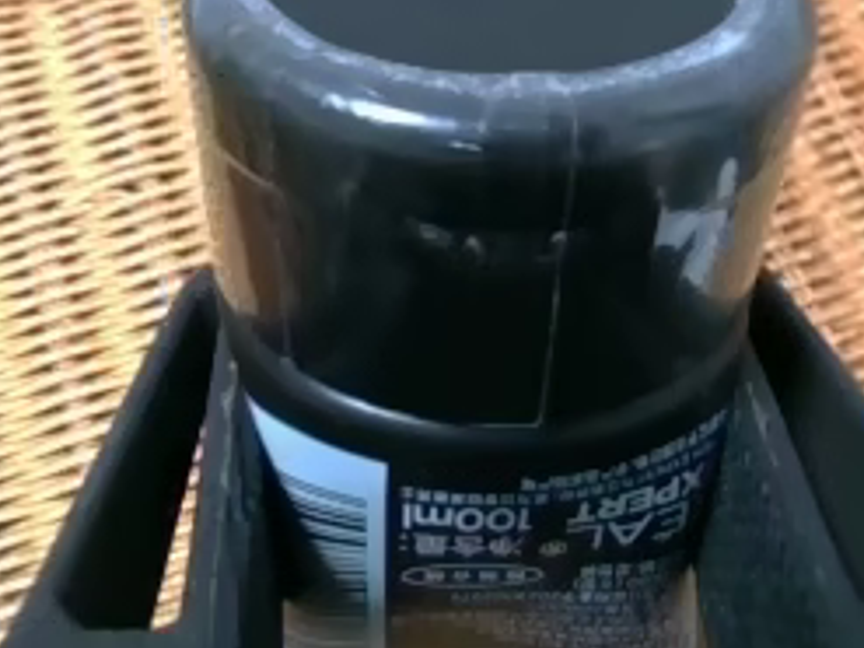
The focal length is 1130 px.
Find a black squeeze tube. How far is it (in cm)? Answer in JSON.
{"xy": [487, 436], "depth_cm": 9.1}
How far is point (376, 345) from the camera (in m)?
0.09
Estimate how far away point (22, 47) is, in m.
0.31
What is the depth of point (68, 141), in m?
0.30
